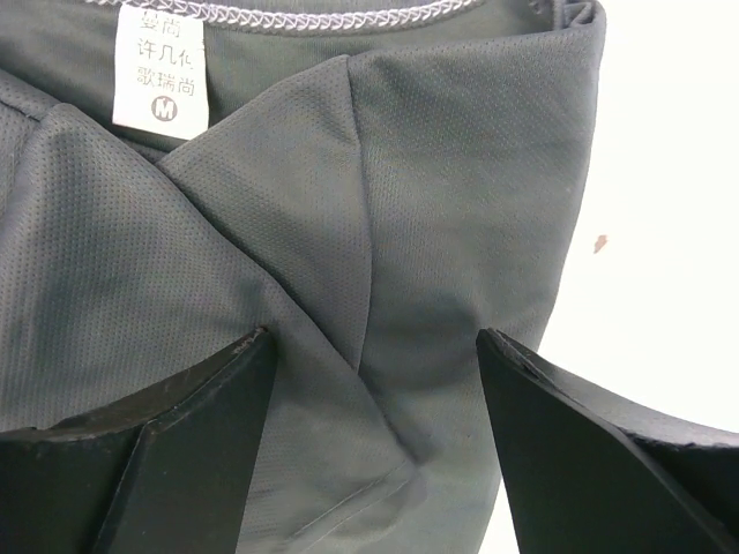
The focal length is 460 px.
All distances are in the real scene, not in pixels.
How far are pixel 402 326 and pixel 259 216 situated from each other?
58mm

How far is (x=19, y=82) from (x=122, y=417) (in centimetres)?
9.7

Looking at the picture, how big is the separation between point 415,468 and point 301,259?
0.089m

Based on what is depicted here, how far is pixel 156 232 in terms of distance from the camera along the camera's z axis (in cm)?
12.6

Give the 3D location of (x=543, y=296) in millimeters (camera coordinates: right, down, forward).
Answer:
(58, 4, 159)

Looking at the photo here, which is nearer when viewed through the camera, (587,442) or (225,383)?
(587,442)

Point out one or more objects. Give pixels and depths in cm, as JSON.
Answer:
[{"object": "size label", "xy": [151, 69], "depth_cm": 12.2}]

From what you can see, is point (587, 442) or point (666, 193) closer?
point (587, 442)

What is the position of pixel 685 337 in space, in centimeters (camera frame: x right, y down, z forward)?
(12.4, 2.2, 18.2)

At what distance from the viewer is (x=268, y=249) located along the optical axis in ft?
0.445

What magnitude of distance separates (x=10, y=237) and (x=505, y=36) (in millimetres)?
146

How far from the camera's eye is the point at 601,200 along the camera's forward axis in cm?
15.7

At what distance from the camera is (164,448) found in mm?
74

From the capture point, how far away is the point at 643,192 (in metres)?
0.159

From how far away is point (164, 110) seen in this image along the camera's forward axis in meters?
0.125

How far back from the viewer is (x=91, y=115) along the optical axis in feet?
0.405

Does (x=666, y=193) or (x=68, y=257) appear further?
(x=666, y=193)

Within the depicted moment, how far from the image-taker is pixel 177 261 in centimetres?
13.0
